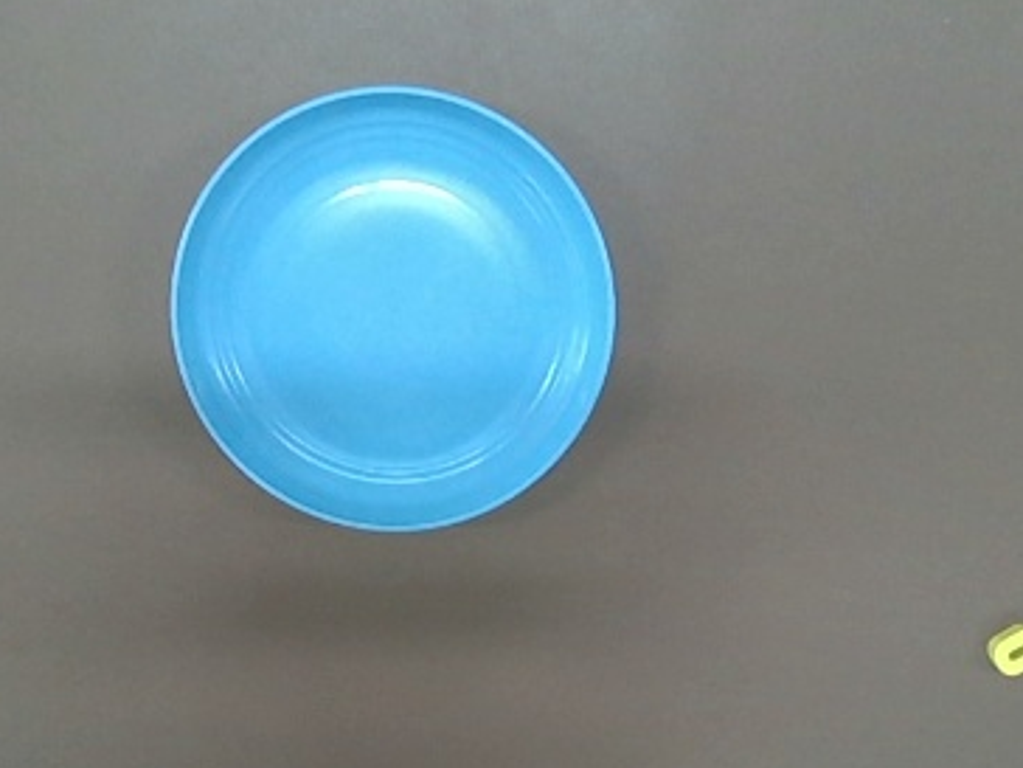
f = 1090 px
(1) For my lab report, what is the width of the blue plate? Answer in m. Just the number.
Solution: 0.197
